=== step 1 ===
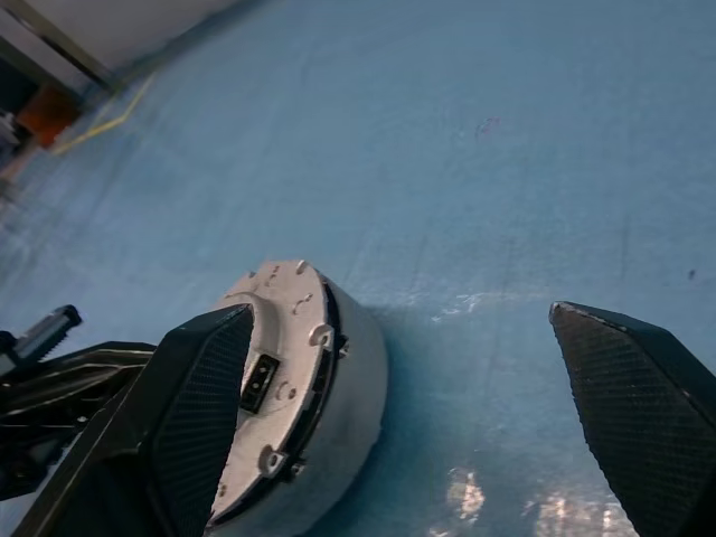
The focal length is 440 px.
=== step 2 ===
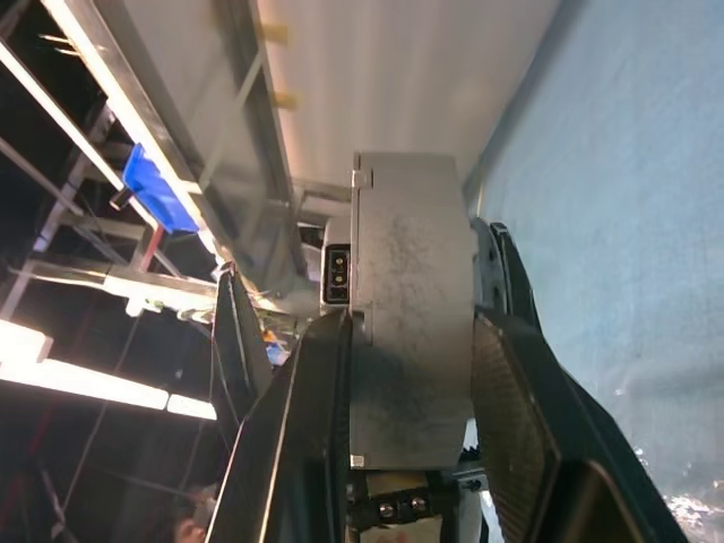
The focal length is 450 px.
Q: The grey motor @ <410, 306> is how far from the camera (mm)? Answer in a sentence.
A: It's roughly 91 mm from the lens.
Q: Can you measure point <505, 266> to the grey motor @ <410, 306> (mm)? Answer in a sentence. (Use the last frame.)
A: It's about 51 mm.
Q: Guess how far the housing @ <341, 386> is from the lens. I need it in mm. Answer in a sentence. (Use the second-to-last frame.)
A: The housing @ <341, 386> sits about 138 mm away.
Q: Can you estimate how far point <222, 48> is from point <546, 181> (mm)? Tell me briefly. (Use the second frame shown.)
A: 431 mm
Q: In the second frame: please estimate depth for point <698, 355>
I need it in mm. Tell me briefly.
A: Somewhere near 226 mm.
